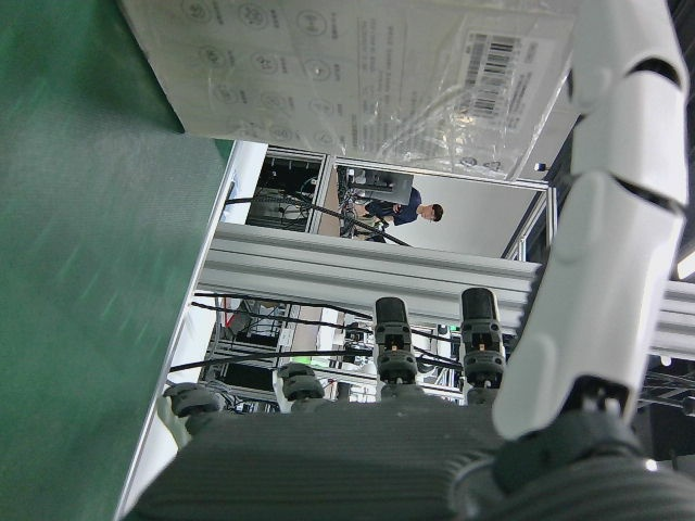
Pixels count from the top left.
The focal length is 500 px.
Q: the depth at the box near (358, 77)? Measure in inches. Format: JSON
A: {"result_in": 7.5}
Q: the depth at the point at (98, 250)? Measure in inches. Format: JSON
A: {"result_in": 7.4}
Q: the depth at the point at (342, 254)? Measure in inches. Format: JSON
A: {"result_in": 17.8}
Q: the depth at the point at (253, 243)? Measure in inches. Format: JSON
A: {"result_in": 18.0}
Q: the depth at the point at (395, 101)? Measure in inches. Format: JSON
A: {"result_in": 7.7}
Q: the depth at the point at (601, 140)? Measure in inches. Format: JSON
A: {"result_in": 3.6}
